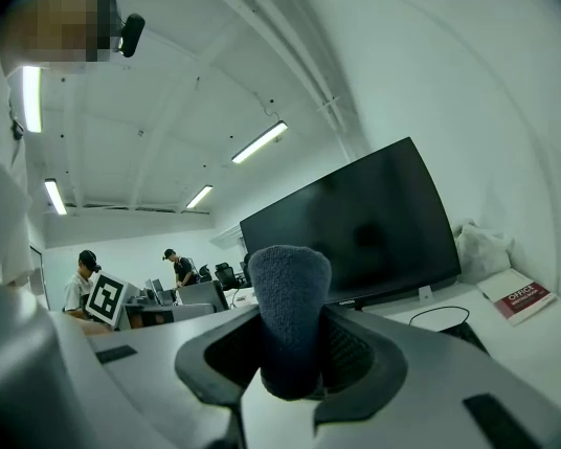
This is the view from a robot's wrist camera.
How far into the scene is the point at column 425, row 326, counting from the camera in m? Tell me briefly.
The point at column 425, row 326 sits about 0.26 meters away.
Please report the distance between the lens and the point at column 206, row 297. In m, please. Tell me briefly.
About 1.07 meters.
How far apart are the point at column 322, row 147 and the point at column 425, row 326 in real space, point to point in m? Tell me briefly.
3.58 meters or so.
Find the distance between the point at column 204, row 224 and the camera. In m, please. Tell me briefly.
I'd say 5.55 meters.
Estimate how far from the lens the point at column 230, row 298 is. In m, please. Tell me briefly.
About 1.49 meters from the camera.
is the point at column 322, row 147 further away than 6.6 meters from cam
no
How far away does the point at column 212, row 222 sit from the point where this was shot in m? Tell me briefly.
5.79 meters, roughly.
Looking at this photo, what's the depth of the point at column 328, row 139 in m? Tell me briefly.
Around 3.10 meters.
